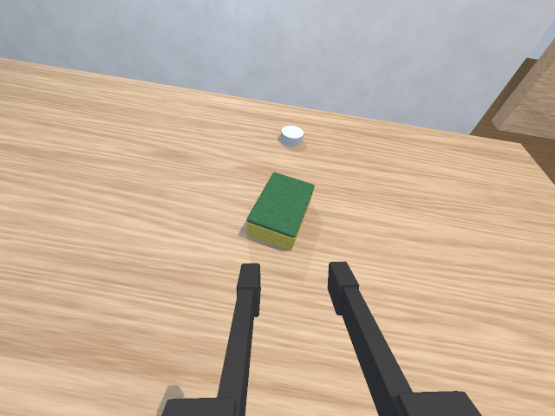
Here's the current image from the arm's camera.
Find out if the sponge @ (280,211) is farther than 20 centimetres from the camera
Answer: Yes
need distance the sponge @ (280,211) to the cap @ (291,136)
Use a full sentence.
Answer: The actual distance between the sponge @ (280,211) and the cap @ (291,136) is close to 19.4 centimetres.
What depth does the camera see the cap @ (291,136) at? Use a full sentence.
Answer: From the viewpoint of this photo, the cap @ (291,136) is 48.2 centimetres away.
